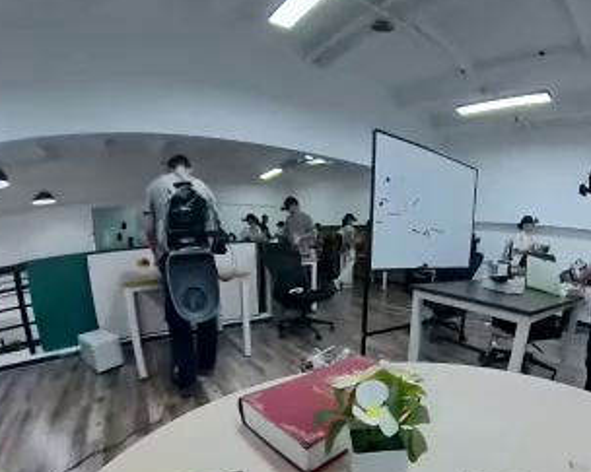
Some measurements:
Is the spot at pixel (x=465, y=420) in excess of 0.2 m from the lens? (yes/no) yes
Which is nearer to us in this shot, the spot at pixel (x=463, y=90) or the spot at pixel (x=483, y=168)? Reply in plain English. the spot at pixel (x=463, y=90)
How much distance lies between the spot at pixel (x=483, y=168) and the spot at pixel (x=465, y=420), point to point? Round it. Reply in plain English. Best guess: 5.5 m.
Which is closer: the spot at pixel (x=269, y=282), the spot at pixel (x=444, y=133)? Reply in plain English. Pretty sure it's the spot at pixel (x=269, y=282).
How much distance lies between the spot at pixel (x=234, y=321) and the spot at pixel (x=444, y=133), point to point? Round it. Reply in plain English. Close to 5.0 m.
